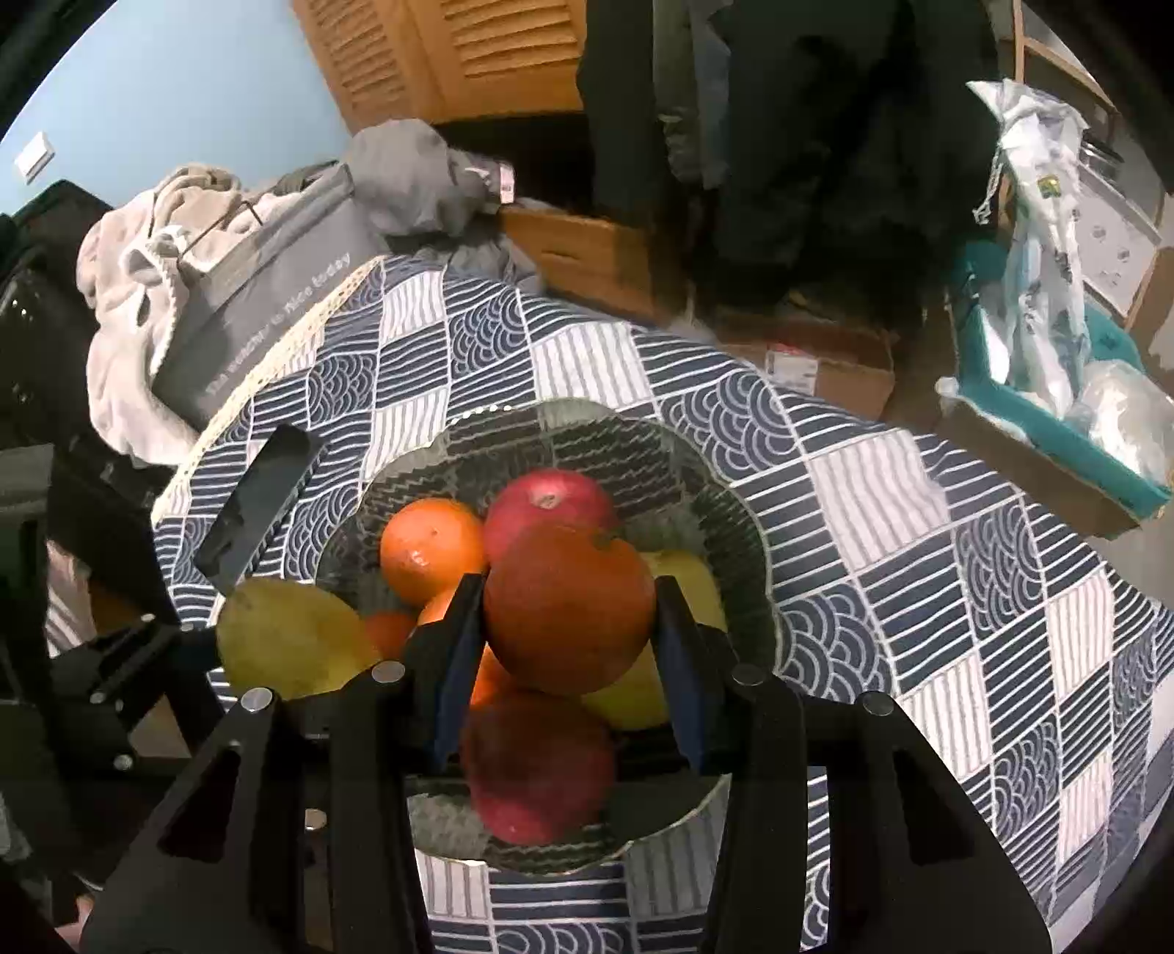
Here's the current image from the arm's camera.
Input: Does the round orange fruit at column 569, row 594 fall short of being as close to the camera as the dark red apple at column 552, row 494?
Output: No.
Input: Imagine looking back at the camera from the far side of the scene. Would the yellow-green fruit at column 291, row 637 be on your left or right compared to the round orange fruit at column 569, row 594?
Output: Right.
Input: A box must be placed so both the yellow-green fruit at column 291, row 637 and the dark red apple are to its left in the image. Which one should it sit just beside, the yellow-green fruit at column 291, row 637 or the dark red apple?
Output: The dark red apple.
Input: Is the sign of range_to(the dark red apple) minus range_to(the yellow-green fruit at column 291, row 637) positive or negative?
Output: Positive.
